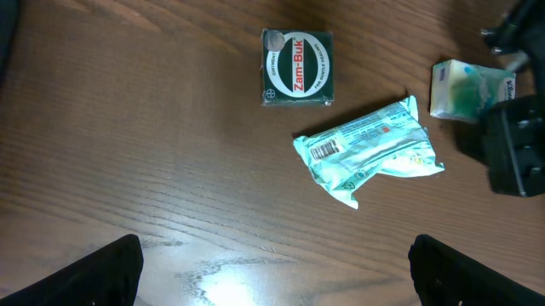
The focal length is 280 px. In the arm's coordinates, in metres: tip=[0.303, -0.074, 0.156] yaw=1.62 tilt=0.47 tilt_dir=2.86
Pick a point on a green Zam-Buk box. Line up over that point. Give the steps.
Green Zam-Buk box: pixel (298, 50)
Spot straight below the gripper: (244, 187)
Offset right in the picture ~ 0.044 m
Offset up in the picture ~ 0.122 m
Picture right, in the arm's axes = (cos(yaw), sin(yaw)) = (cos(1.62), sin(1.62)) = (-0.049, 0.999)
Picture up, in the arm's axes = (-sin(yaw), cos(yaw)) = (-0.999, -0.049)
Move = offset right * picture right + offset up * picture up = 0.044 * (-0.049, 0.999) + 0.122 * (-0.999, -0.049) = (-0.124, 0.038) m
Goal = tip + move = (0.303, -0.074) + (-0.124, 0.038) = (0.179, -0.036) m
Distance to move = sqrt((-0.124)**2 + 0.038**2) = 0.130 m
Lined up before the move (within 0.02 m)? 0.130 >= 0.02, so no
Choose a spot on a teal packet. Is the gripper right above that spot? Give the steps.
Teal packet: pixel (379, 144)
Spot straight below the gripper: (244, 187)
Offset right in the picture ~ 0.114 m
Offset up in the picture ~ 0.041 m
Picture right, in the arm's axes = (cos(yaw), sin(yaw)) = (cos(1.62), sin(1.62)) = (-0.049, 0.999)
Picture up, in the arm's axes = (-sin(yaw), cos(yaw)) = (-0.999, -0.049)
Move = offset right * picture right + offset up * picture up = 0.114 * (-0.049, 0.999) + 0.041 * (-0.999, -0.049) = (-0.047, 0.112) m
Goal = tip + move = (0.303, -0.074) + (-0.047, 0.112) = (0.256, 0.038) m
Distance to move = sqrt((-0.047)**2 + 0.112**2) = 0.121 m
Lined up (within 0.02 m)? 0.121 >= 0.02, so no
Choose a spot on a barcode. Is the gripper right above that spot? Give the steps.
Barcode: pixel (328, 149)
Spot straight below the gripper: (244, 187)
Offset right in the picture ~ 0.072 m
Offset up in the picture ~ 0.037 m
Picture right, in the arm's axes = (cos(yaw), sin(yaw)) = (cos(1.62), sin(1.62)) = (-0.049, 0.999)
Picture up, in the arm's axes = (-sin(yaw), cos(yaw)) = (-0.999, -0.049)
Move = offset right * picture right + offset up * picture up = 0.072 * (-0.049, 0.999) + 0.037 * (-0.999, -0.049) = (-0.040, 0.070) m
Goal = tip + move = (0.303, -0.074) + (-0.040, 0.070) = (0.263, -0.004) m
Distance to move = sqrt((-0.040)**2 + 0.070**2) = 0.081 m
Lined up (within 0.02 m)? 0.081 >= 0.02, so no
